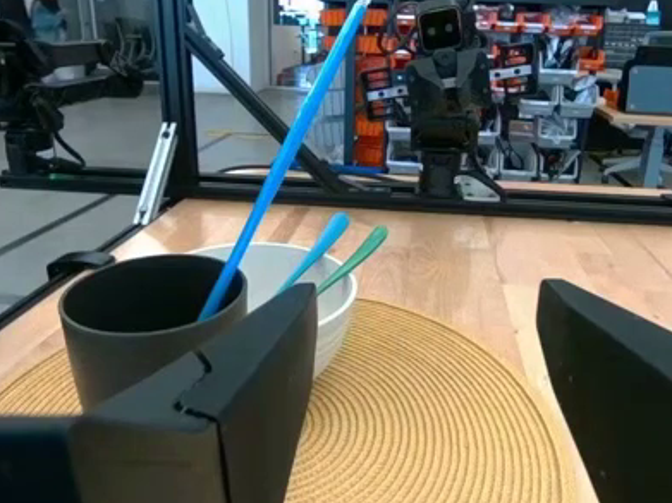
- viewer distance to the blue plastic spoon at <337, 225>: 43 cm.
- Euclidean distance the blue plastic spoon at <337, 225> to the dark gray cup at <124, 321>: 19 cm.
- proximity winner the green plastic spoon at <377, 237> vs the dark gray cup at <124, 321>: The dark gray cup.
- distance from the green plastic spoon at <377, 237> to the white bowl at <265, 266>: 10 cm.
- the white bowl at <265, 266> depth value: 44 cm.
